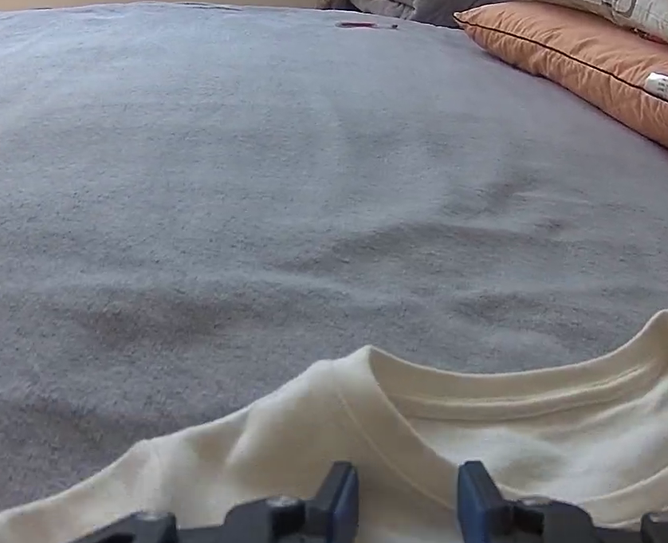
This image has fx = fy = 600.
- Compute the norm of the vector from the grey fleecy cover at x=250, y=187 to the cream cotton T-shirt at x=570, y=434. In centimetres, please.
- Roughly 22.9 centimetres in a straight line.
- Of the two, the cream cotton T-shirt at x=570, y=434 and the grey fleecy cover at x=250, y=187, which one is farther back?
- That would be the grey fleecy cover.
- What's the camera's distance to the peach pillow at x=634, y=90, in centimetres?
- Somewhere near 59.5 centimetres.
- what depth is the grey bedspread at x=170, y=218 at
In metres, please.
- I'd estimate 0.297 metres.
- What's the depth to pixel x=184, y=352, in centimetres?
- 20.7 centimetres or so.
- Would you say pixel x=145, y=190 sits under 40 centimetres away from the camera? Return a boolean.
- true
